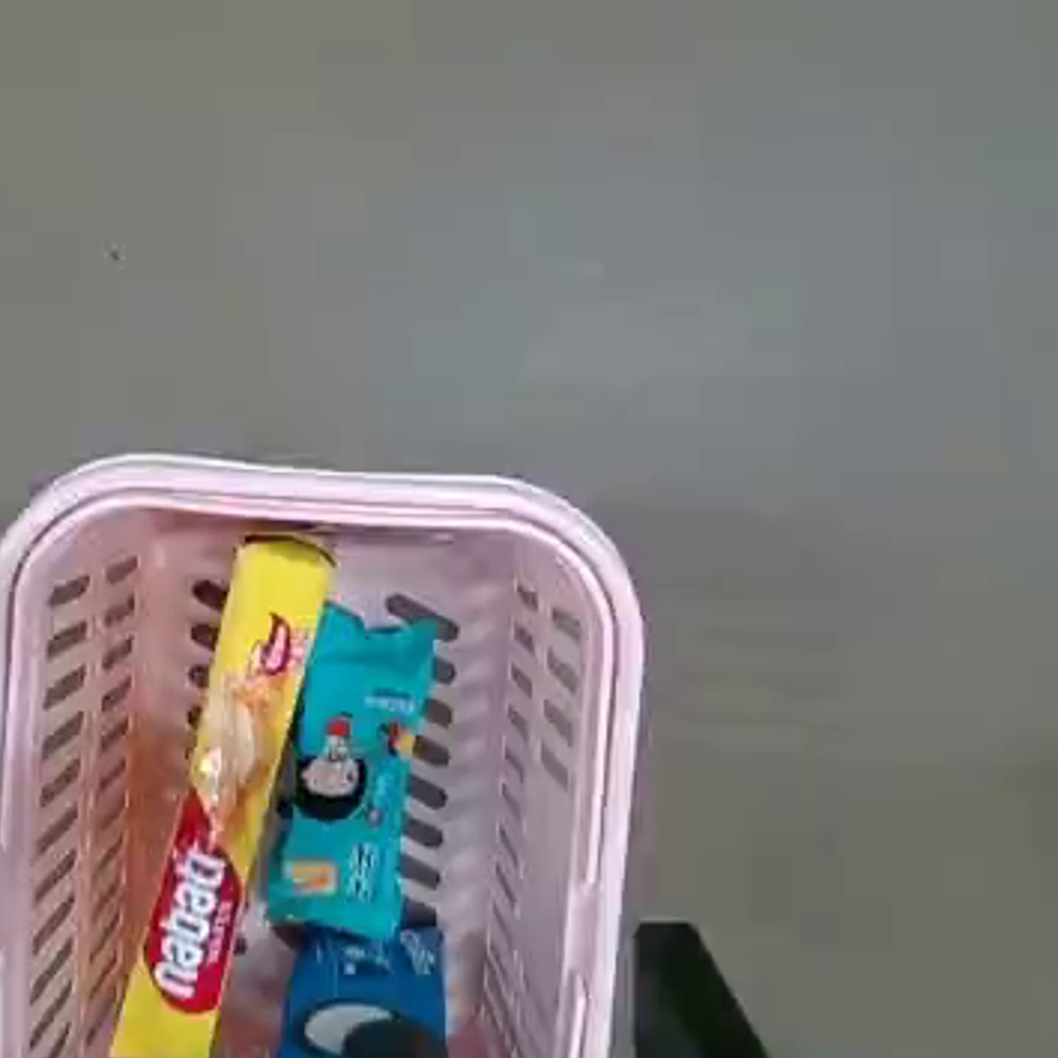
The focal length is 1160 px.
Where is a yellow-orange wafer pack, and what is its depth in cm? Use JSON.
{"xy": [282, 578], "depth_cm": 39.9}
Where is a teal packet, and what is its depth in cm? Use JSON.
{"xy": [369, 676], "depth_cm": 46.8}
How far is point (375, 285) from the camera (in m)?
0.487
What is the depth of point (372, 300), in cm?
48.8
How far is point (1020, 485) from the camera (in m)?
0.494
